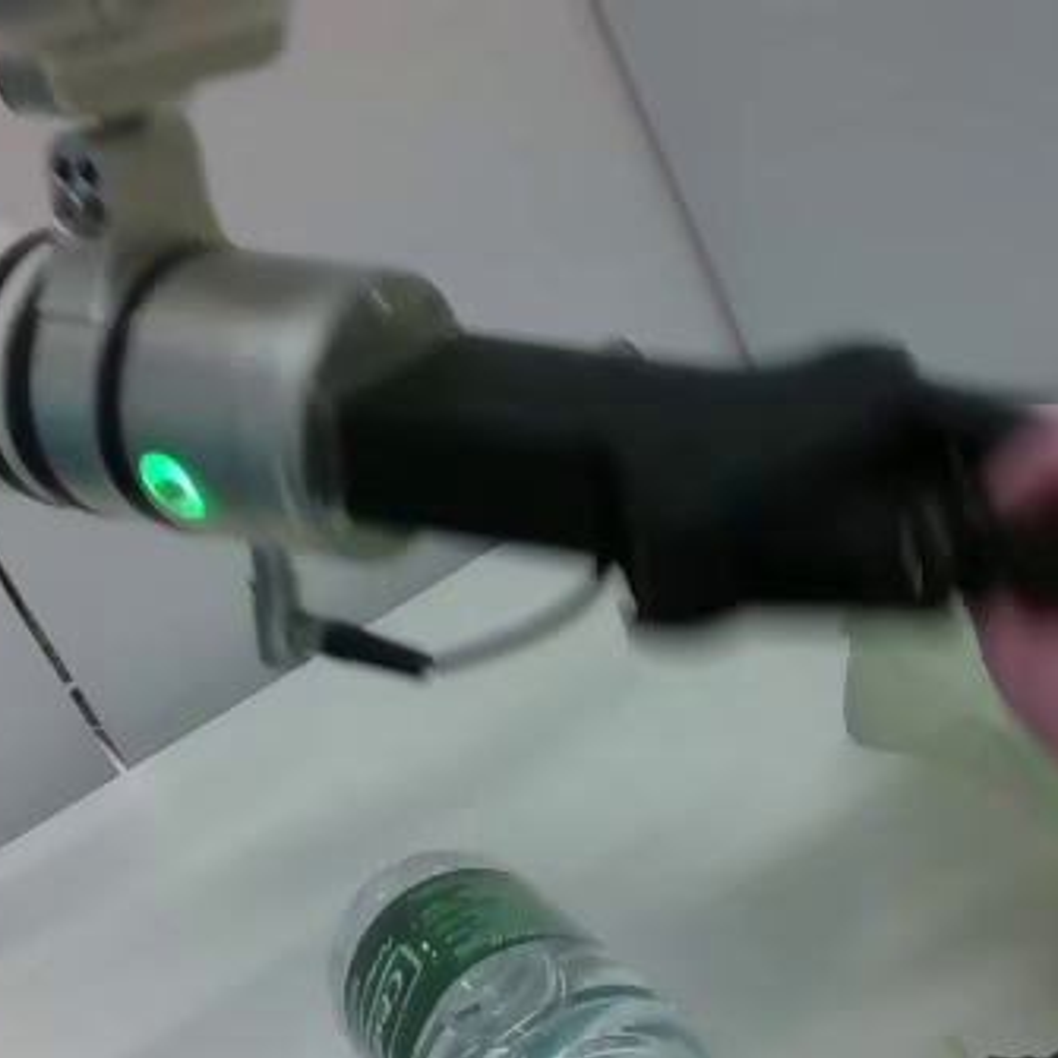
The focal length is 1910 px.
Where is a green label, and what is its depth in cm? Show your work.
Location: (456, 917)
Edges: (357, 1038), (527, 886)
Size in the image = √((527 − 357)² + (1038 − 886)²) = 228 px
Real size ≈ 5.2 cm
Distance = focal length × real size / size in the image = 1910 × 5.2 / 228 = 43.6 cm
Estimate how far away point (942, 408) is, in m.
0.32
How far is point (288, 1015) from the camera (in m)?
0.56
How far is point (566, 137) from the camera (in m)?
0.87
